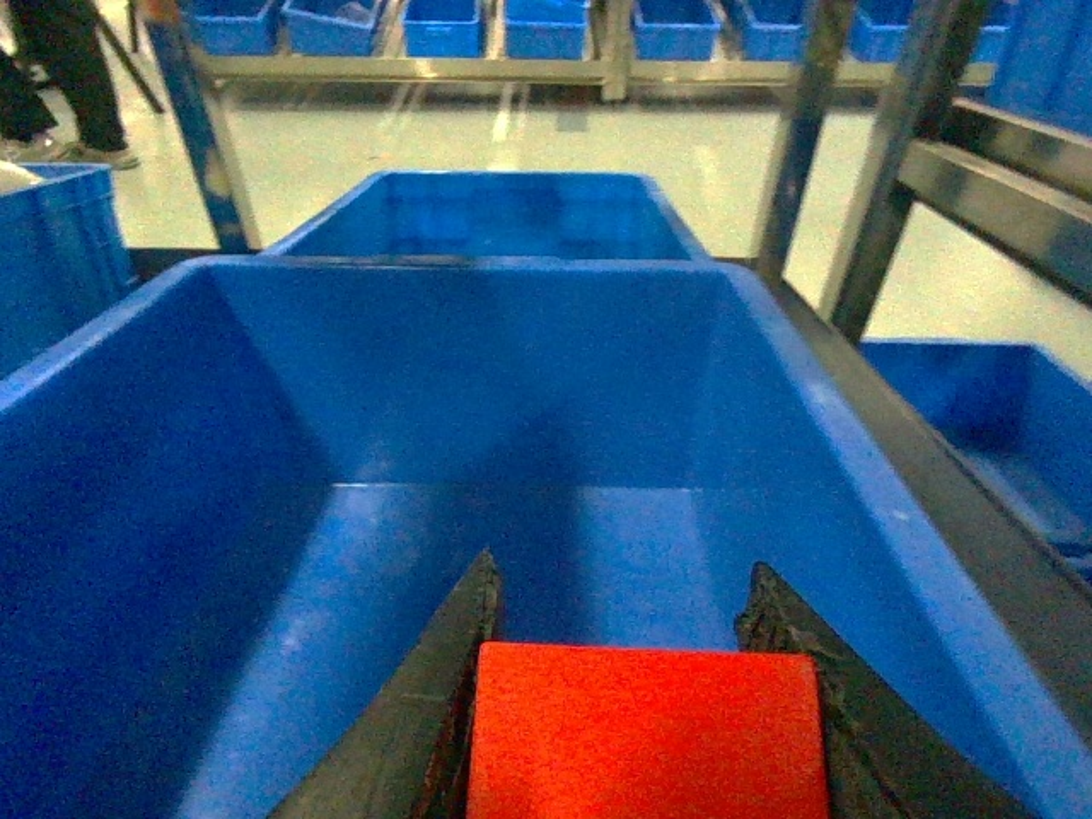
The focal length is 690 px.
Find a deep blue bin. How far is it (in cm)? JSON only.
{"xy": [396, 214], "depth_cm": 81.9}
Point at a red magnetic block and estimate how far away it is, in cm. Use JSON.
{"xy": [586, 732], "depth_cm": 6.6}
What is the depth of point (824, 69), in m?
0.72
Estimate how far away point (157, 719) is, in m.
0.34
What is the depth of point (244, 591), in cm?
41.7
